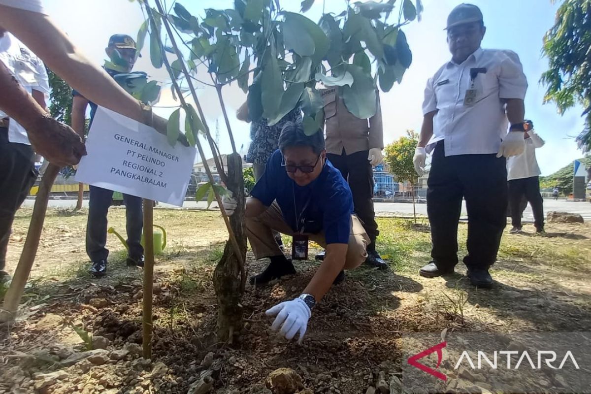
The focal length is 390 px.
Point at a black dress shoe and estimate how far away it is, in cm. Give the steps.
Location: (273, 272)
Edges: (250, 282), (292, 264)
Span in pixels = sqrt((292 - 250)^2 + (282 - 264)^2) = 46 px
Physical span ≈ 22.5 cm
Distance from the camera = focal length * physical span / span in pixels = 390 * 22.5 / 46 = 190.8 cm
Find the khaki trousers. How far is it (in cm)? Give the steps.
Location: (279, 225)
Edges: (246, 228), (367, 245)
Span in pixels = sqrt((367 - 246)^2 + (245 - 228)^2) = 122 px
Physical span ≈ 60.0 cm
Distance from the camera = focal length * physical span / span in pixels = 390 * 60.0 / 122 = 191.8 cm
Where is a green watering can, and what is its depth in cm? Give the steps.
Location: (155, 234)
Edges: (107, 231), (165, 241)
Span in pixels = sqrt((165 - 107)^2 + (241 - 231)^2) = 59 px
Physical span ≈ 36.1 cm
Distance from the camera = focal length * physical span / span in pixels = 390 * 36.1 / 59 = 238.6 cm
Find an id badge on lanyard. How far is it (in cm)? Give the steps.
Location: (300, 236)
Edges: (292, 185), (299, 259)
Span in pixels = sqrt((299 - 292)^2 + (259 - 185)^2) = 74 px
Physical span ≈ 34.1 cm
Distance from the camera = focal length * physical span / span in pixels = 390 * 34.1 / 74 = 179.7 cm
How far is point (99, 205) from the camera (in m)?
1.997
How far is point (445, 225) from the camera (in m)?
2.085
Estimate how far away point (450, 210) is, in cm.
207.0
